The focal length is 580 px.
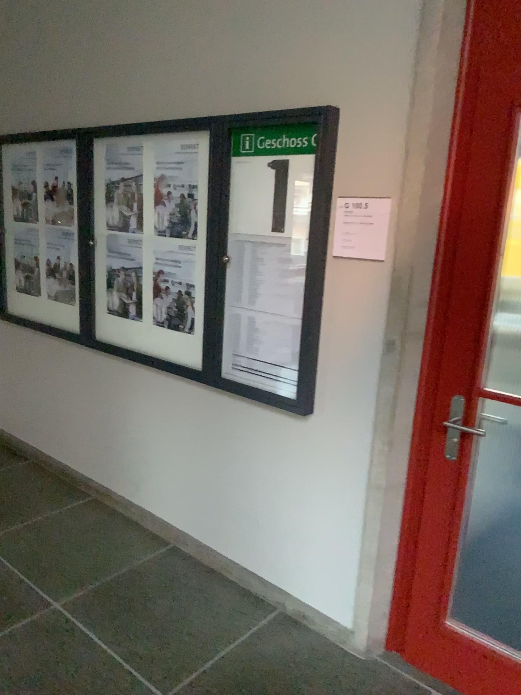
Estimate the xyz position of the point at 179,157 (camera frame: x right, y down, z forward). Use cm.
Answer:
(-36, -81, 256)

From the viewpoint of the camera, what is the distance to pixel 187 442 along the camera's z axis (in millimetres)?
2775

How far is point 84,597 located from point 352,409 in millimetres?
1388

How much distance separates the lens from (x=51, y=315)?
11.3ft

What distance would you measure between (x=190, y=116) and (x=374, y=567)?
6.51 feet

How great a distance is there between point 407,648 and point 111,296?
2112mm

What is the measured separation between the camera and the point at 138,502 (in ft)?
10.1

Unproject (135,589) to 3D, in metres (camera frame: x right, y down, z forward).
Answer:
(-0.54, 1.08, 2.49)

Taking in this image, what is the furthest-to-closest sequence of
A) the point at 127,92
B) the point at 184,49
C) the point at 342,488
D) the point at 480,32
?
the point at 127,92 > the point at 184,49 > the point at 342,488 > the point at 480,32

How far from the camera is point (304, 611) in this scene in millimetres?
2379

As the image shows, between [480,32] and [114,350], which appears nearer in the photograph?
[480,32]

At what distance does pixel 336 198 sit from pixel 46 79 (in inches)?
80.6

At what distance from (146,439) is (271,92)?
69.9 inches

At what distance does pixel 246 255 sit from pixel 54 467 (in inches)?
80.3

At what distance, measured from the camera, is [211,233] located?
8.17 ft

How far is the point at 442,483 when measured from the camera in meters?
2.01

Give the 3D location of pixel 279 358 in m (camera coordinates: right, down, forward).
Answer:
(0.08, 0.07, 2.33)

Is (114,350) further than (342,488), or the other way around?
(114,350)

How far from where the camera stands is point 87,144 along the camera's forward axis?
9.78 feet

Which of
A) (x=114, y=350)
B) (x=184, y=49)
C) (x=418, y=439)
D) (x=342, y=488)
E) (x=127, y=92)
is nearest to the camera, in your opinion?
(x=418, y=439)

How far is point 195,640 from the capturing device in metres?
2.23

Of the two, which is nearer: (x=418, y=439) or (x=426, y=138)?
(x=426, y=138)

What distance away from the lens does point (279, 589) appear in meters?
2.47
